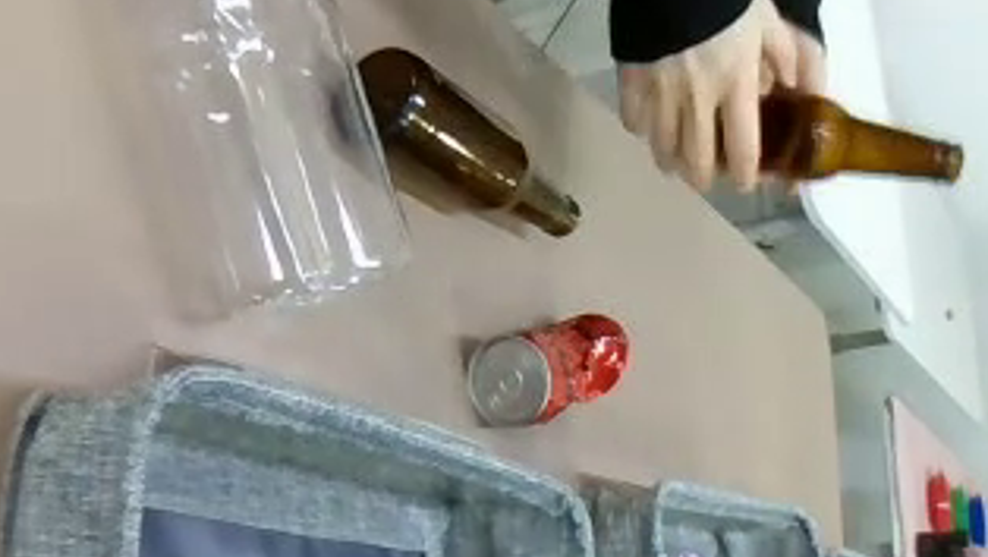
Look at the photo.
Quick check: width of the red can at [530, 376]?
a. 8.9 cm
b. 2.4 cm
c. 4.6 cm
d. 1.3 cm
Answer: c.
